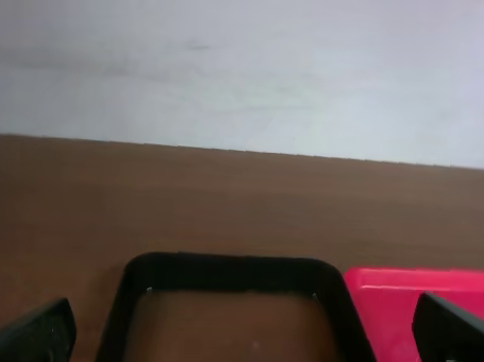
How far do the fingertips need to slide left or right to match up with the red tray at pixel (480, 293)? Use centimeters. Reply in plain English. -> The side-to-side move that centers the gripper on the red tray at pixel (480, 293) is 24.9 cm right.
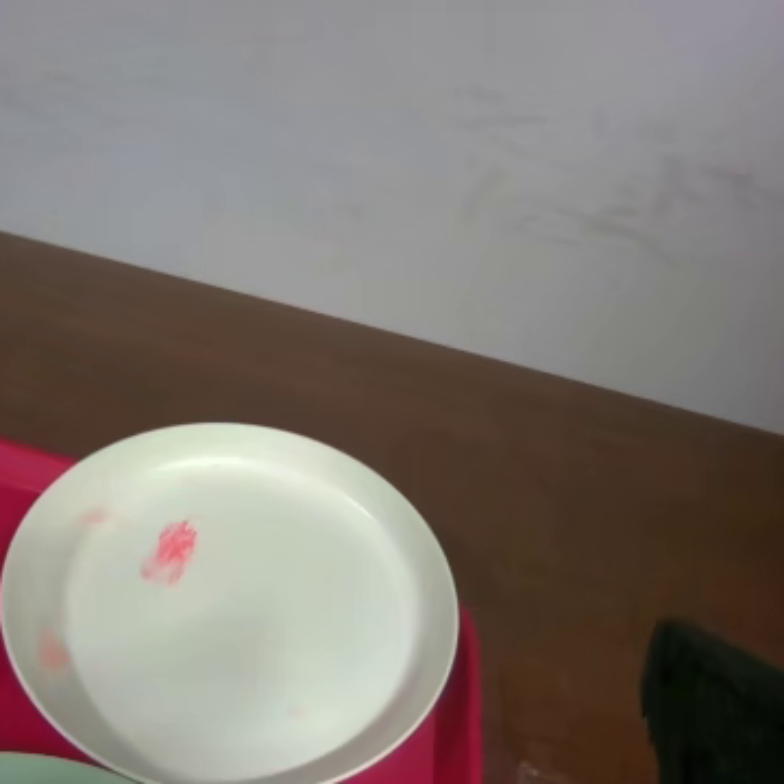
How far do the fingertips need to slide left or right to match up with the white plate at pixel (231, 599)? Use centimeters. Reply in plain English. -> The side-to-side move that centers the gripper on the white plate at pixel (231, 599) is 3.1 cm left.
